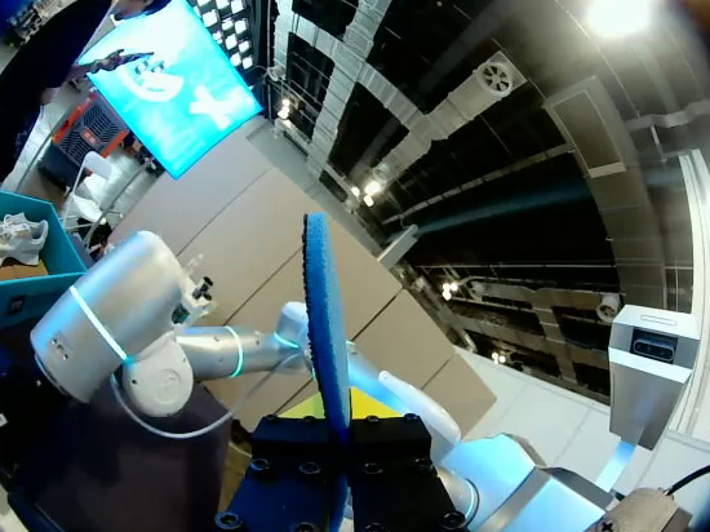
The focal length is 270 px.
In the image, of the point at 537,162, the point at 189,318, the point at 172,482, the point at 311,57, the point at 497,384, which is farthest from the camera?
the point at 311,57

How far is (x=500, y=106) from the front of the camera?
341.0cm

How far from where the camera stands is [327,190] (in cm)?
835.0

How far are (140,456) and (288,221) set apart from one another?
1.996 meters

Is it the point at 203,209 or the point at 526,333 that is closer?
the point at 203,209

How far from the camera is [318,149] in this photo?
759.5cm

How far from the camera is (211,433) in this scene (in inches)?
25.70

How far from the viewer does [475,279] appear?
6803 mm

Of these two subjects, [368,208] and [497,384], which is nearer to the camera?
[497,384]

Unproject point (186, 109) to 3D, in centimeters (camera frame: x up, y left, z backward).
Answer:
(83.5, 85.6, -104.6)

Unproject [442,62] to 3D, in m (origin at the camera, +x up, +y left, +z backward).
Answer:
(3.266, -1.409, -3.307)

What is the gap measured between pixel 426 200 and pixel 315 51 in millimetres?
4502

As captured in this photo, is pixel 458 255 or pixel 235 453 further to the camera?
pixel 458 255

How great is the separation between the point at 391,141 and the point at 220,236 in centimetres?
482.3

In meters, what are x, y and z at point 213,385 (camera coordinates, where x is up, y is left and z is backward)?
(-0.947, 1.135, -1.830)

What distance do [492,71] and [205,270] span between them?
439.0 cm

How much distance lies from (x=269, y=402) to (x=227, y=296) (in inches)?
35.92

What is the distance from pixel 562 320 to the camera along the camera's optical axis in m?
4.896

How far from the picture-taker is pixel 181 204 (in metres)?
2.039

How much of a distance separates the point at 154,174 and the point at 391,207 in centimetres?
626.5

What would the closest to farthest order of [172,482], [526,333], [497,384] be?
[172,482], [497,384], [526,333]

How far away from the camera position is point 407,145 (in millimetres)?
5099

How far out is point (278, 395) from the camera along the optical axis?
1931 millimetres
